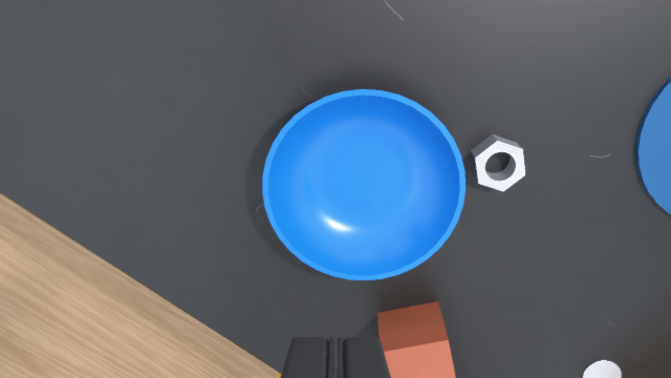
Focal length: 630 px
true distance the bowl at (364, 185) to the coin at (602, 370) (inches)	7.7
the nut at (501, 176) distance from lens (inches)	13.9
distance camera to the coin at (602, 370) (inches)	15.8
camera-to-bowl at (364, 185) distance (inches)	14.2
